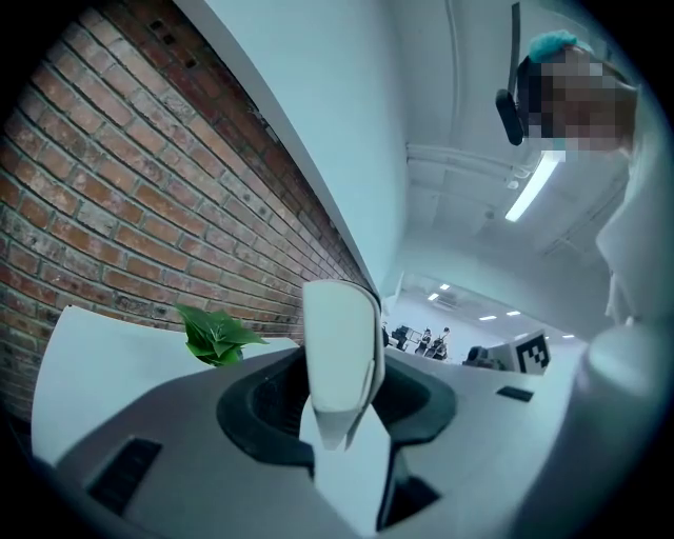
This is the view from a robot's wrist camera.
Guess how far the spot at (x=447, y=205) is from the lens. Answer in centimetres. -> 227.2 centimetres
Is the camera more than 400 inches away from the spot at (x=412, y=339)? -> no
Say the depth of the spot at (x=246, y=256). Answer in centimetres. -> 57.4 centimetres
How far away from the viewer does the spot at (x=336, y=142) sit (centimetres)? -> 57.2 centimetres
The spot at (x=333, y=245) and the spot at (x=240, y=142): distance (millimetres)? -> 812 millimetres
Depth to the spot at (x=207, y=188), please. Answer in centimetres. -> 37.2 centimetres
